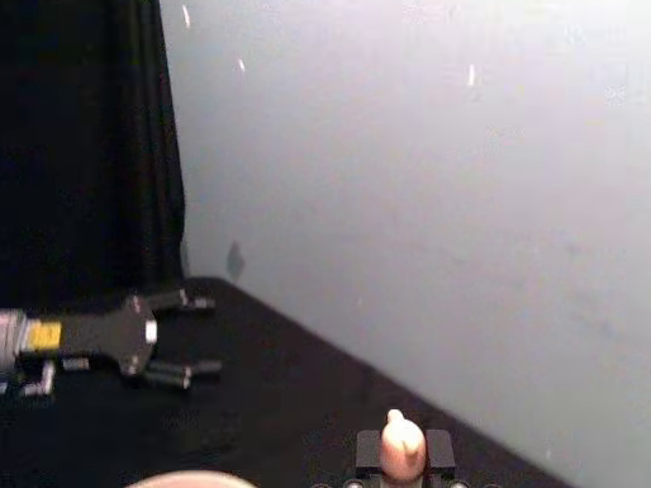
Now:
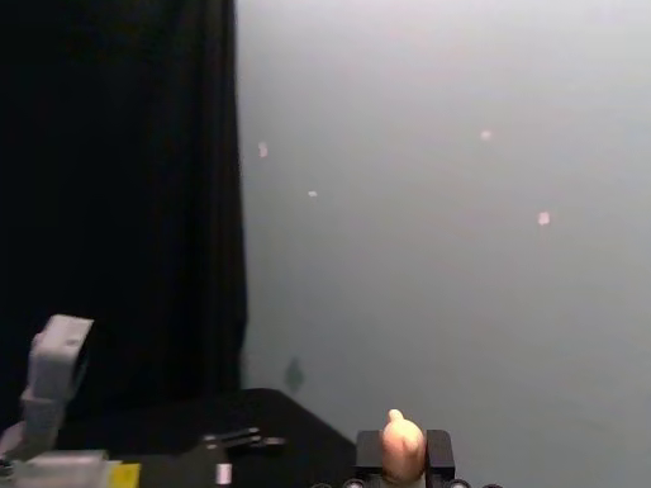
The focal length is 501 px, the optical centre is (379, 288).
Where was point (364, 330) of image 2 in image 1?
[300, 208]
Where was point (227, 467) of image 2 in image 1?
[154, 325]
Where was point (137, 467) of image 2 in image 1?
[58, 325]
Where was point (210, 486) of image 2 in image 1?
[138, 342]
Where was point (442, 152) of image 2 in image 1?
[375, 9]
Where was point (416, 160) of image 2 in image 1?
[348, 19]
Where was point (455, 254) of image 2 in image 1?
[387, 121]
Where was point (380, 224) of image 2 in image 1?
[313, 95]
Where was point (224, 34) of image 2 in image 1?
out of view
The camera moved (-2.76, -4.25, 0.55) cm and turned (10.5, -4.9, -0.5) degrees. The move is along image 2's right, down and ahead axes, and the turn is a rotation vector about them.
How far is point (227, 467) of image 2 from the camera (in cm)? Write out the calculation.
Match in image 1: (154, 325)
Lens distortion: small
Without the rotation = (154, 325) rotated by (-10.5, 4.9, 0.5) degrees = (197, 415)
Shift in y = 415 - 467 = -52 px
Pixels from centre = 415 - 288 = 127 px
Depth = (focal length * move down - pixels from centre * move ahead) / shift = (501 * (-4.25) - 127 * 0.55) / (-52) = (-2129.25 - 69.85) / (-52) = -2199.1 / (-52) = 42.3 cm
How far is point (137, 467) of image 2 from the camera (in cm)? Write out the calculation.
Match in image 1: (58, 325)
Lens distortion: small
Without the rotation = (58, 325) rotated by (-10.5, 4.9, 0.5) degrees = (106, 413)
Shift in y = 413 - 467 = -54 px
Pixels from centre = 413 - 288 = 125 px
Depth = (focal length * move down - pixels from centre * move ahead) / shift = (501 * (-4.25) - 125 * 0.55) / (-54) = (-2129.25 - 68.75) / (-54) = -2198 / (-54) = 40.7 cm
